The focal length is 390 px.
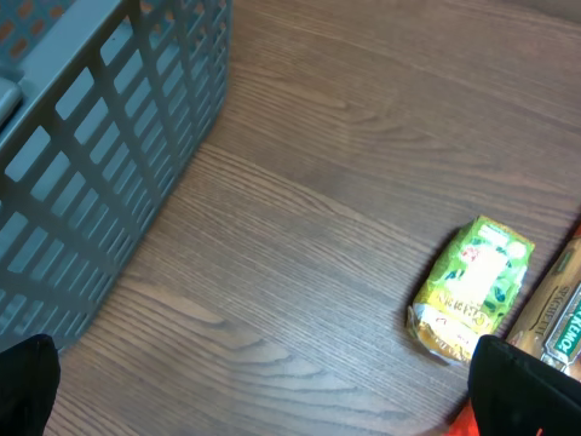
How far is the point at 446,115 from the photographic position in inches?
18.78

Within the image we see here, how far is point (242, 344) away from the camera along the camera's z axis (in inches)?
14.43

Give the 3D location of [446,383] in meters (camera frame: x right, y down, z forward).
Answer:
(0.141, 0.151, 0.370)

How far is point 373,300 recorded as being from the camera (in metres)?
0.39

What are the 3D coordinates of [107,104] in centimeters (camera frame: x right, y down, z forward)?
(-10.5, -6.5, 21.5)

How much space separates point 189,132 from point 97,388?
248 mm

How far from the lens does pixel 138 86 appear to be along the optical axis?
23.8 centimetres

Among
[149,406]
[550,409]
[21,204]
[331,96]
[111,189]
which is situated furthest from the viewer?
[331,96]

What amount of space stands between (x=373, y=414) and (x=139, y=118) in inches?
12.45

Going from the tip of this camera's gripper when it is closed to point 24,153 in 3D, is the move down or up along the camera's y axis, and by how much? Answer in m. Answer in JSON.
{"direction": "up", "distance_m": 0.066}

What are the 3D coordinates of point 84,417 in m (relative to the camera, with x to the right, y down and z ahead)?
(-0.184, 0.178, 0.334)

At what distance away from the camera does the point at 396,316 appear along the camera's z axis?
38.8cm

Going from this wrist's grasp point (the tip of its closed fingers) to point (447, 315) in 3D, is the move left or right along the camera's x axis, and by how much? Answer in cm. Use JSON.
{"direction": "right", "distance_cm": 14.5}

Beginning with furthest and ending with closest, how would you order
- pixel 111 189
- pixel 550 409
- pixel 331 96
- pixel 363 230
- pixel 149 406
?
pixel 331 96 → pixel 363 230 → pixel 149 406 → pixel 111 189 → pixel 550 409

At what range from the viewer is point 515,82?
1.645 ft

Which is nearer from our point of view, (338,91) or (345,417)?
(345,417)

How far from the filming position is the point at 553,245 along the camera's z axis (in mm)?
428

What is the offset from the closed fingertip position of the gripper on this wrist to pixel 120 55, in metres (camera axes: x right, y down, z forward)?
(-0.081, -0.121, 0.107)

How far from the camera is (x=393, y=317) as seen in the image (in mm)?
387

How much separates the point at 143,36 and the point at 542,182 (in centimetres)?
43.6

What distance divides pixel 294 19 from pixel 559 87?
337 millimetres

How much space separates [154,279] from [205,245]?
60 mm

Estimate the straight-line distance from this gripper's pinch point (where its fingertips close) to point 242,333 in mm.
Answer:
288

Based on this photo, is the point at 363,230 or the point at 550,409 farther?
the point at 363,230

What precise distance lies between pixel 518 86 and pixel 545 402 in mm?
524

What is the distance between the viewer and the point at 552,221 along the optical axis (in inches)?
17.22

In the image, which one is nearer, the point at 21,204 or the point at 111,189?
the point at 21,204
